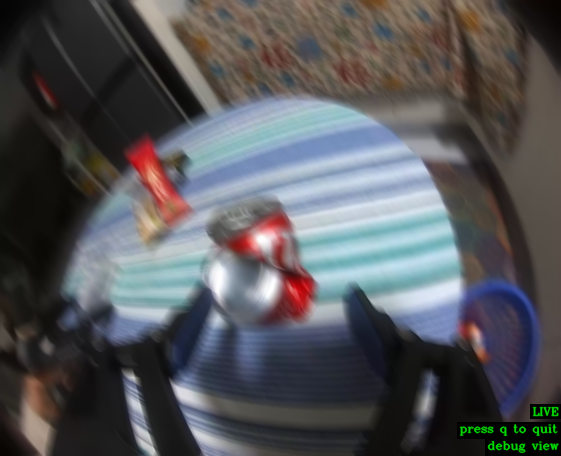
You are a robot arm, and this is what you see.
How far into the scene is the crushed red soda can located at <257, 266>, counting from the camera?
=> 11.9 cm
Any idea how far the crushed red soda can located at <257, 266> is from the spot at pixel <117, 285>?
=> 23.6 cm
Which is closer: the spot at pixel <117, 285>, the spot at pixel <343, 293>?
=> The spot at pixel <343, 293>
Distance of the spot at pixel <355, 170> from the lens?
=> 18.0 cm
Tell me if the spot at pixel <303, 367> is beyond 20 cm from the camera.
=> No
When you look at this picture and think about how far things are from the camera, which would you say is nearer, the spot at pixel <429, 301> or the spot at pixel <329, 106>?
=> The spot at pixel <429, 301>
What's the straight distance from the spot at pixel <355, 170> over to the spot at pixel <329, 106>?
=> 14.7 cm
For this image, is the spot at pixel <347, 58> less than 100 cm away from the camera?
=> Yes
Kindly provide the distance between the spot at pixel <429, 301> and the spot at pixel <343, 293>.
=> 5.8 cm
